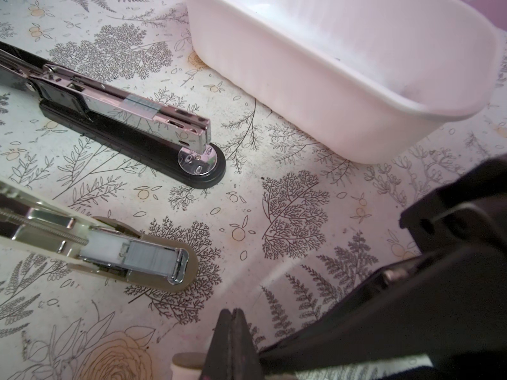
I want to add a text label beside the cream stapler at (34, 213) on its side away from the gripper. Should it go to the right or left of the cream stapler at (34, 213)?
left
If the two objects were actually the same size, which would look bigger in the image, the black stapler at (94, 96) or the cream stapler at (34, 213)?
the cream stapler
